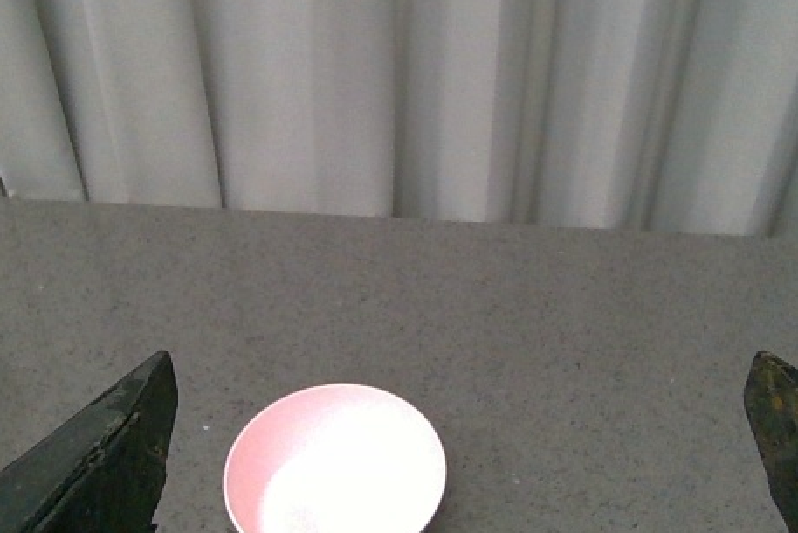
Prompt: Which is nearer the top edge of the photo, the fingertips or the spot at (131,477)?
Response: The fingertips are nearer the top of the photo than the spot at (131,477).

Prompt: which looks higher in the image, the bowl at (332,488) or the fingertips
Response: In the image, the fingertips appear higher than the bowl at (332,488).

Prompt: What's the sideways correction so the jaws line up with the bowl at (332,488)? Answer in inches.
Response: Something like 1.7 inches left.

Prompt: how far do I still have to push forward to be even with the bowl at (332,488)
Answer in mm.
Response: Roughly 207 millimetres.

